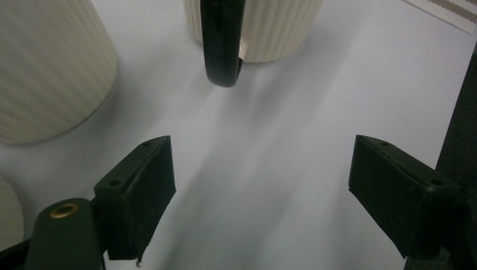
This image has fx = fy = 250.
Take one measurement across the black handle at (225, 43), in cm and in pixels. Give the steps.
Real span ≈ 1.3 cm
Edges: (204, 43), (239, 43)
Span in the image = 239 - 204 = 35 px
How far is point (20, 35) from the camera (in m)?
0.080
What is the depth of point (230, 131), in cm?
14.2
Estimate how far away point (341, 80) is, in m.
0.163
